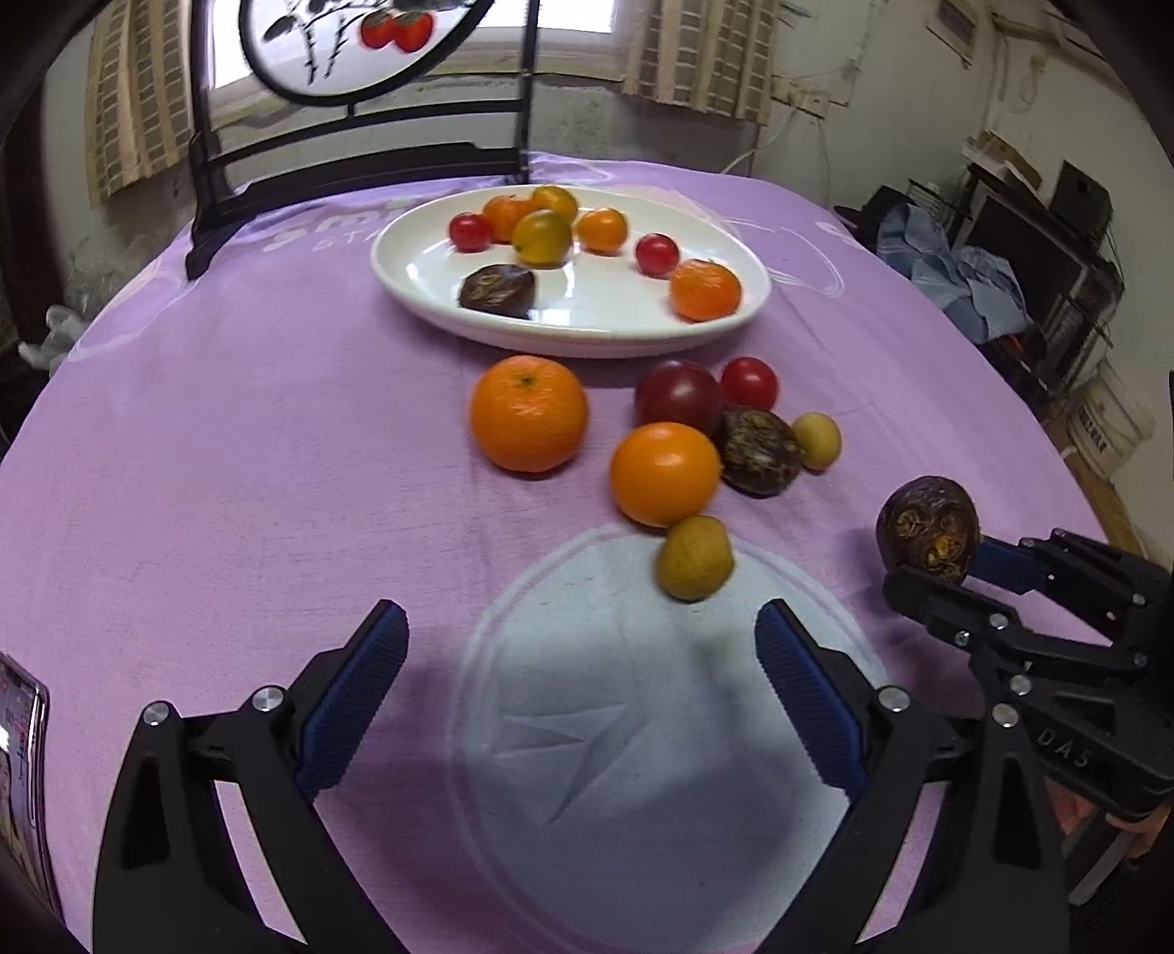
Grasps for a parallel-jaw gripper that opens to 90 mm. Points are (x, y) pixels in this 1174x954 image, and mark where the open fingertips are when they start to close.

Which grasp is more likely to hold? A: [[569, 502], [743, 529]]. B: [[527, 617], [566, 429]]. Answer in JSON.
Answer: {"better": "A", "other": "misses"}

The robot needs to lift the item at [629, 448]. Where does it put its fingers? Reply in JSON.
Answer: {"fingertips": [[609, 552], [733, 494]]}

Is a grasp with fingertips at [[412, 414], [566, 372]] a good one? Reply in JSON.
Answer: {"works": false, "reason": "slips"}

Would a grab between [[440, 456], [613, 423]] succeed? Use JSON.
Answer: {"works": true}

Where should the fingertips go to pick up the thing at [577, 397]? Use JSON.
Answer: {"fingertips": [[439, 434], [617, 428]]}

